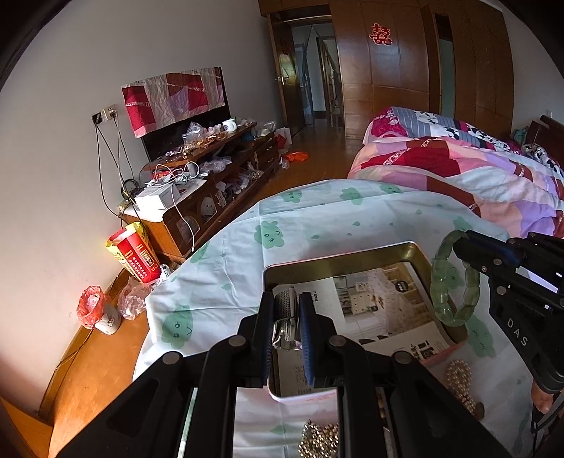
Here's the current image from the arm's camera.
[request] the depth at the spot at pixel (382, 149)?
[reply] Roughly 83.2 centimetres.
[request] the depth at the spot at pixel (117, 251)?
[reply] Roughly 94.4 centimetres.
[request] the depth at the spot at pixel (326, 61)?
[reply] Roughly 310.9 centimetres.
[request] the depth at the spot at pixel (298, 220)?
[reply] Roughly 37.8 centimetres.
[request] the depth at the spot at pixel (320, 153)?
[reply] Roughly 242.8 centimetres.
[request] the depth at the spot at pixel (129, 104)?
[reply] Roughly 79.6 centimetres.
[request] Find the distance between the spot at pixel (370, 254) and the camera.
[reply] Maybe 25.6 centimetres.
